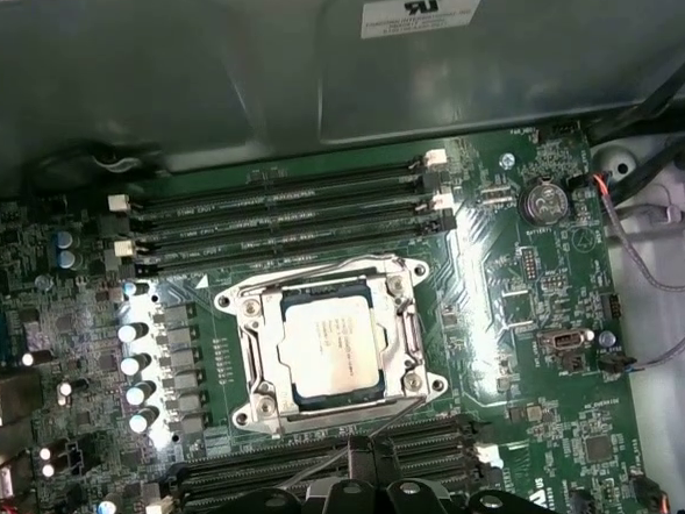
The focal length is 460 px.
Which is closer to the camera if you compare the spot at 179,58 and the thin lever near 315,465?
Closer: the spot at 179,58

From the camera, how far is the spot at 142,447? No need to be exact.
Looks like 21 cm.

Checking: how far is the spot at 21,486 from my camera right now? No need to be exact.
Its depth is about 20 cm.

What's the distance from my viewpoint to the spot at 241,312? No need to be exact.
Depth: 21 cm.

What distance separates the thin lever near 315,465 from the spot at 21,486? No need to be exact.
I get 13 cm.

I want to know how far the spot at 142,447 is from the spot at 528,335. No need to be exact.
~19 cm

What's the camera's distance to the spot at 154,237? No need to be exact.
21 cm.

